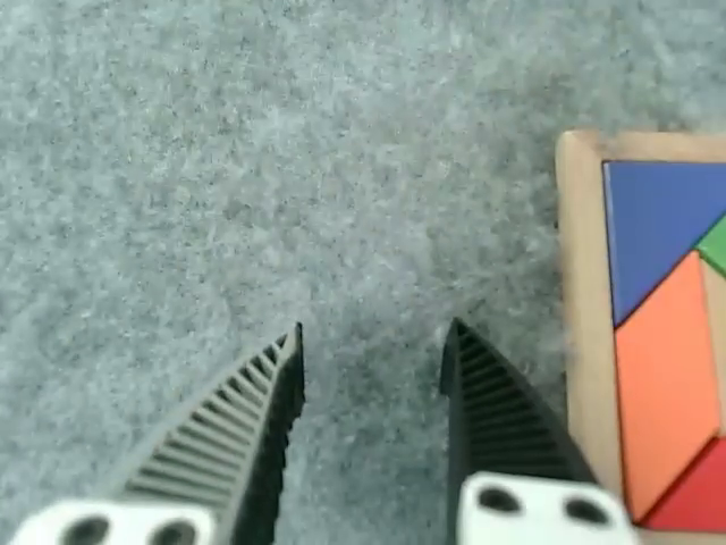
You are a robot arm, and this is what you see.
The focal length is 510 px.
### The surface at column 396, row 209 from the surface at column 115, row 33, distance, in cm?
11.2

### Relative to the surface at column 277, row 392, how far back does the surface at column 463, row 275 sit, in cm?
5.0

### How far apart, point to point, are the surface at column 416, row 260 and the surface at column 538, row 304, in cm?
3.8

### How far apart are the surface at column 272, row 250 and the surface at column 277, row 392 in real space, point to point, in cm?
6.3

